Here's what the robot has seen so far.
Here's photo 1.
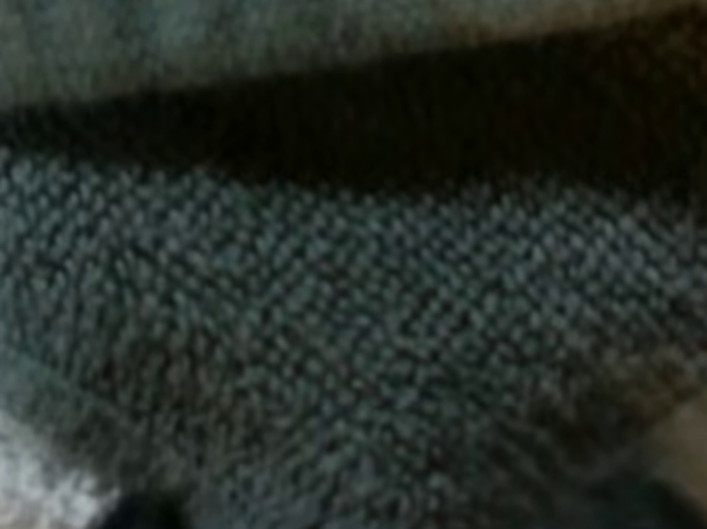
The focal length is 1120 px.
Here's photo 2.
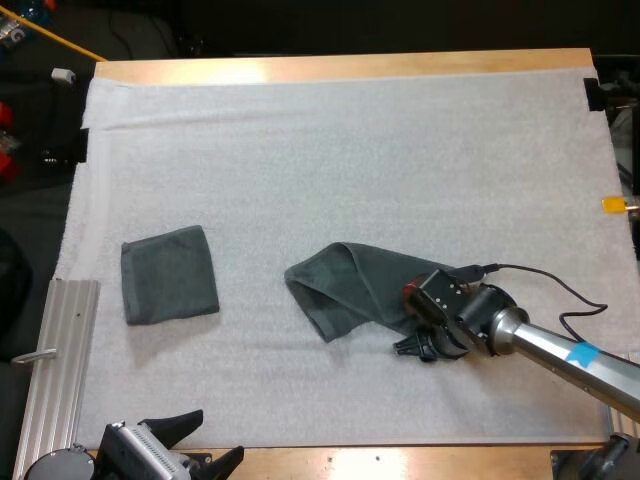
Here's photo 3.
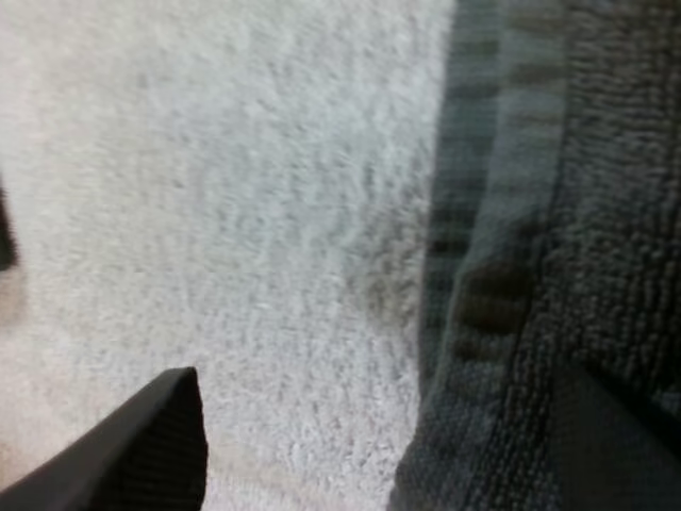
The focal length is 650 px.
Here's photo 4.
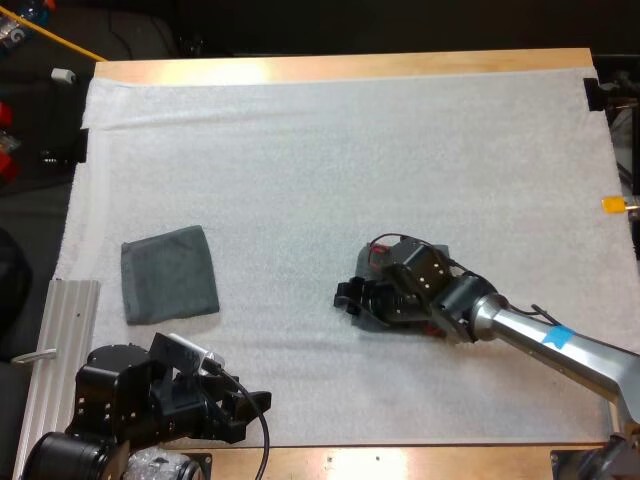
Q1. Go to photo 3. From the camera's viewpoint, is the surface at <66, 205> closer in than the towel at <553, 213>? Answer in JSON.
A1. {"result": false}

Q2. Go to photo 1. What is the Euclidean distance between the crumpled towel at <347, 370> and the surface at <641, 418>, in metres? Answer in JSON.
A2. {"result_m": 0.030}

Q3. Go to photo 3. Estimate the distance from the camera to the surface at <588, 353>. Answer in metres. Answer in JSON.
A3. {"result_m": 0.115}

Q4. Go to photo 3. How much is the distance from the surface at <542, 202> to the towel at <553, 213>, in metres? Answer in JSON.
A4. {"result_m": 0.003}

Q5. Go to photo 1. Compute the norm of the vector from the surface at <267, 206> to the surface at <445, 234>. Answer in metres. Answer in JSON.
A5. {"result_m": 0.018}

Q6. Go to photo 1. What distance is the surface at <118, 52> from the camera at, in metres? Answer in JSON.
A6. {"result_m": 0.102}

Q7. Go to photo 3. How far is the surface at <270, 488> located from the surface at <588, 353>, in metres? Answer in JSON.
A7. {"result_m": 0.111}

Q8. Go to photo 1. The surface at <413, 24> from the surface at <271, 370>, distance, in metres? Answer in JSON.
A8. {"result_m": 0.037}

